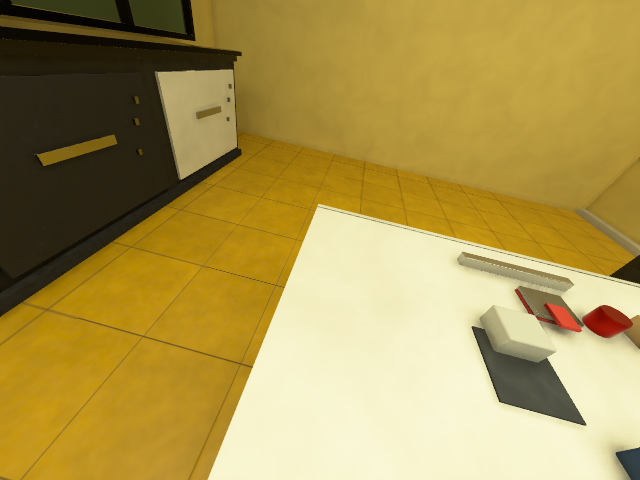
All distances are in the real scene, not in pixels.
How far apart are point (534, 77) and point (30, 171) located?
16.342 feet

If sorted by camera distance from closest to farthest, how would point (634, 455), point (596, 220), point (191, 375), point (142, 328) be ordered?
1. point (634, 455)
2. point (191, 375)
3. point (142, 328)
4. point (596, 220)

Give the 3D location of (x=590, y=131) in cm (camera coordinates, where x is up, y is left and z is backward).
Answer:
(152.4, -379.9, -322.2)

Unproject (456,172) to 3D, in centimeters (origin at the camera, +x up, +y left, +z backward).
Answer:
(113.8, -230.1, -386.7)

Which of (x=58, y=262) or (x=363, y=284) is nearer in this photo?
(x=363, y=284)

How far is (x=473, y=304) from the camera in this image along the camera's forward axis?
0.615 m

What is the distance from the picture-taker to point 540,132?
3.333 meters

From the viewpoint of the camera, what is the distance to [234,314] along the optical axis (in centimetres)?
140.8

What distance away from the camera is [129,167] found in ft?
5.545

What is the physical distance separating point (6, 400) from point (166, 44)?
2.196 meters

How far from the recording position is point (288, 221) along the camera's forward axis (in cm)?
225.5

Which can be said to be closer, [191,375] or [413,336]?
[413,336]

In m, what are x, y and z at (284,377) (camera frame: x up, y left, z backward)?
(-0.241, 0.062, -0.402)

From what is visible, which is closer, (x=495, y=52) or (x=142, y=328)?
(x=142, y=328)

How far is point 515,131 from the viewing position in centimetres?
338.1

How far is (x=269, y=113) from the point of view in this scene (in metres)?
3.858

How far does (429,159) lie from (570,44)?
1894mm

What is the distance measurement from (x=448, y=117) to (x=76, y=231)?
436.5cm

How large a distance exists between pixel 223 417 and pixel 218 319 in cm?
49.9

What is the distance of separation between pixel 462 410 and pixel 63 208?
2055mm

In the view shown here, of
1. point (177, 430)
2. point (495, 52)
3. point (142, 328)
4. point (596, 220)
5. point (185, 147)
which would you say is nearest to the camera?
point (177, 430)

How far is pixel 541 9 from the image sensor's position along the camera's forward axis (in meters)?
2.650

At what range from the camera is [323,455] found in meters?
0.332
